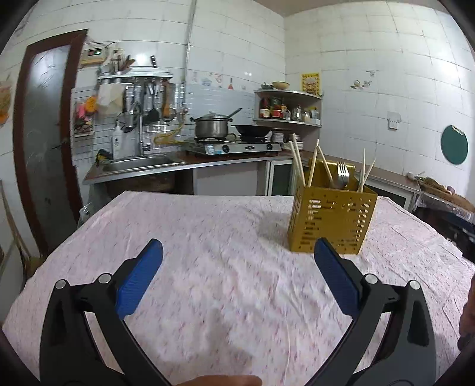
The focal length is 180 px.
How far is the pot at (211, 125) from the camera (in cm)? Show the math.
Physical size ≈ 17.7 cm
Edges: (216, 113), (219, 138)
Size in the image = sqrt((219 - 216)^2 + (138 - 113)^2) = 25 px
Distance = focal length * physical size / size in the image = 180 * 17.7 / 25 = 127.4 cm
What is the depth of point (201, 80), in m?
1.425
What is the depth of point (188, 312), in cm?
18.9
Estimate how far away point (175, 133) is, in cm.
143.0
